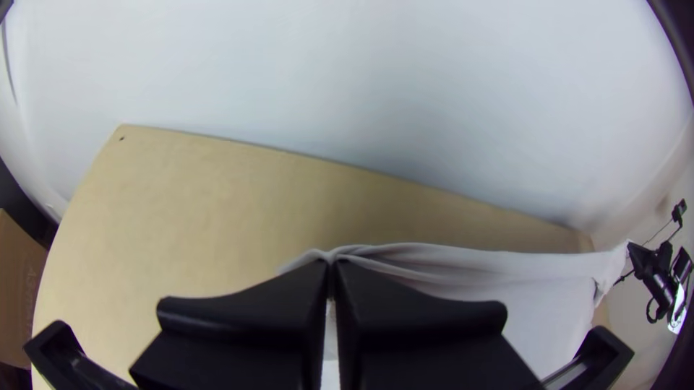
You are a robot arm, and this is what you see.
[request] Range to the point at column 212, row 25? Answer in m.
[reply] 0.164 m
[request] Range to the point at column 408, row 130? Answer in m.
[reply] 0.272 m
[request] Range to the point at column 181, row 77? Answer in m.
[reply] 0.203 m
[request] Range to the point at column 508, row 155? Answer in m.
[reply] 0.294 m
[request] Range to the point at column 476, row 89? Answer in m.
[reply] 0.218 m
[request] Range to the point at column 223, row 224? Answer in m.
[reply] 0.206 m
